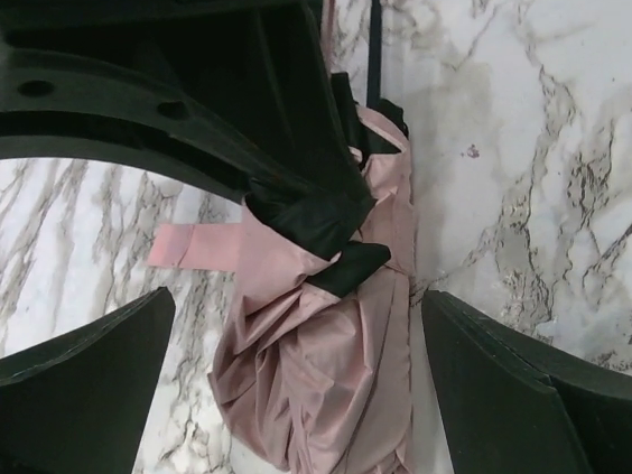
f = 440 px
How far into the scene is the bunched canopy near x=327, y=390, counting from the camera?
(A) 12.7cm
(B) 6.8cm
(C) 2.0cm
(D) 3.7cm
(A)
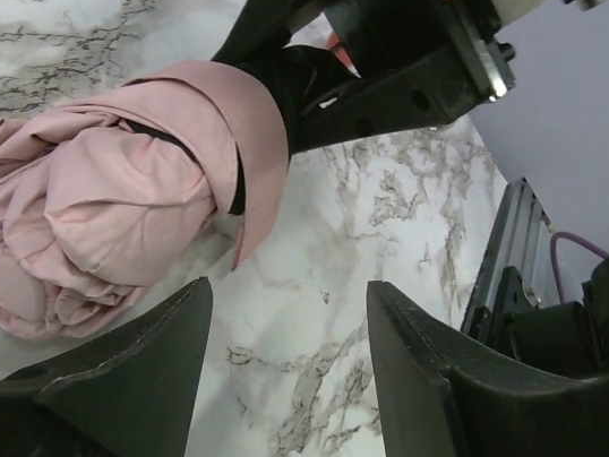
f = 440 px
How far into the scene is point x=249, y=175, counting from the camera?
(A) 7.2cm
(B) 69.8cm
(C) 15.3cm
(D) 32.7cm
(C)
